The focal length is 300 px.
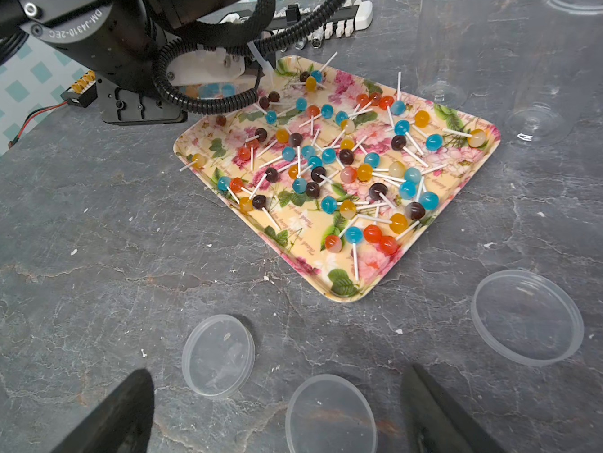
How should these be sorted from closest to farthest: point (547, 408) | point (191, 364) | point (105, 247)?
point (547, 408)
point (191, 364)
point (105, 247)

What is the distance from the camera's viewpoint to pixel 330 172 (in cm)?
30.8

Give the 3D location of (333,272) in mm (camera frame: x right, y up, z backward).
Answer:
(25, -34, -253)

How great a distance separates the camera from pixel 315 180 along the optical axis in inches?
11.79

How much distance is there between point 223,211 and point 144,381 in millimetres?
239

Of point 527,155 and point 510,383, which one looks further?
point 527,155

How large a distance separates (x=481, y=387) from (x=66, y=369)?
324mm

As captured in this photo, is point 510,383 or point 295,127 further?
point 295,127

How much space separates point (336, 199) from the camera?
289 millimetres

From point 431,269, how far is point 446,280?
0.012 metres

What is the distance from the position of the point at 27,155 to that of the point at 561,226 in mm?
702

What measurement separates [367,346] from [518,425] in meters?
0.088

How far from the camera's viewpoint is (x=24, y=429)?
0.753ft

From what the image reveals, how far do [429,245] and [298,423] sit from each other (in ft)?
0.517

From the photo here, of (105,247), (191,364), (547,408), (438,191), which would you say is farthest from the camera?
(105,247)

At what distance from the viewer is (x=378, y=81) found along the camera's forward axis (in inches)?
15.00

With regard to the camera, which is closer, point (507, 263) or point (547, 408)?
point (547, 408)

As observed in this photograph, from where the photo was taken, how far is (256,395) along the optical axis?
8.50 inches

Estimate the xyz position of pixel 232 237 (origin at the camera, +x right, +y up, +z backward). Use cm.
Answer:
(-7.0, -0.9, -29.4)

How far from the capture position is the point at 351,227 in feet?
0.884

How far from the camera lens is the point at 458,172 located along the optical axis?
0.924 feet

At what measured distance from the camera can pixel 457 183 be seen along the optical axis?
269 millimetres

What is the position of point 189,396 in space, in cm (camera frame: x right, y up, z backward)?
(-8.5, -11.9, -22.3)
